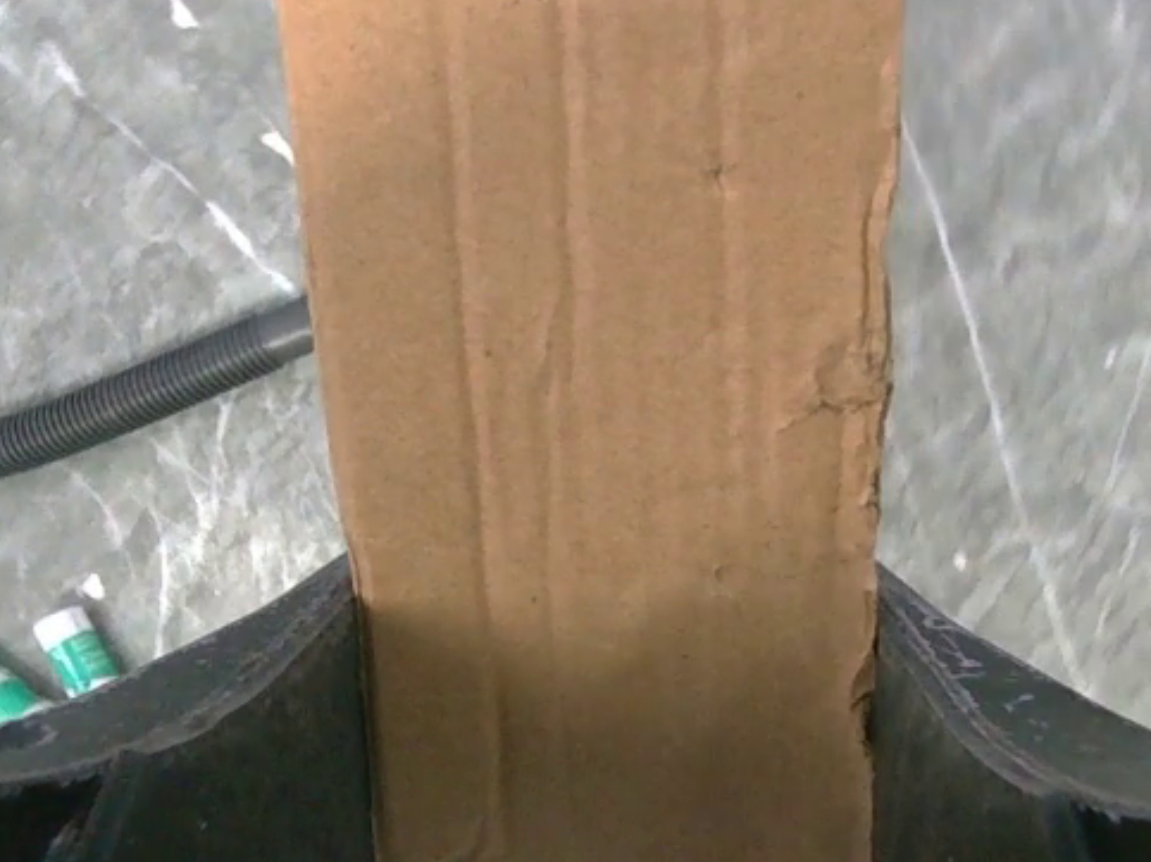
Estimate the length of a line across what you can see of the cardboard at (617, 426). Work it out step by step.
True size ≈ 6.0 cm
Edges: (330, 426), (880, 426)
Apparent size = 880 - 330 = 550 px
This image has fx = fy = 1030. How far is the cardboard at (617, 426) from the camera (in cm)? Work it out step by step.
Distance from the camera = focal length · true size / apparent size = 1030 · 6.0 / 550 = 11.2 cm
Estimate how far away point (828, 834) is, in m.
0.122
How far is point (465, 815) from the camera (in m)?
0.123
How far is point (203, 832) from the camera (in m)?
0.080
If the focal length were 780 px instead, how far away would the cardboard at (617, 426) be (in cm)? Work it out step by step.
Distance from the camera = focal length · true size / apparent size = 780 · 6.0 / 550 = 8.5 cm
